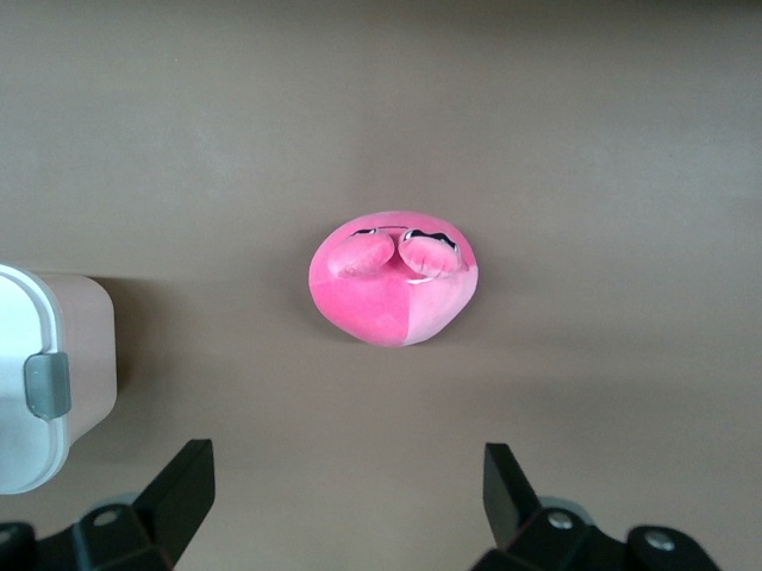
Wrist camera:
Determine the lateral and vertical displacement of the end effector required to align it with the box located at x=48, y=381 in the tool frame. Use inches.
12.4 inches to the left, then 2.6 inches down
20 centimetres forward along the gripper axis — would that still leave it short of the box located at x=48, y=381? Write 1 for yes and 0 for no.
1
